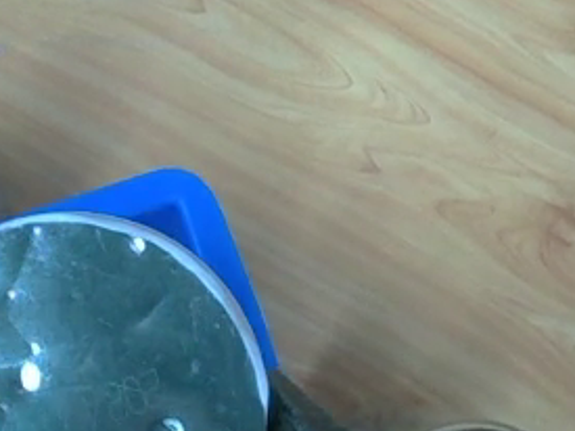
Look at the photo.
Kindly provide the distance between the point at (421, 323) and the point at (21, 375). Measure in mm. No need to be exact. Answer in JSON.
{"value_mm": 246}
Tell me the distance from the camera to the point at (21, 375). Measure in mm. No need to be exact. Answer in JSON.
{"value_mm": 114}
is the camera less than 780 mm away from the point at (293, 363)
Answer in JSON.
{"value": true}
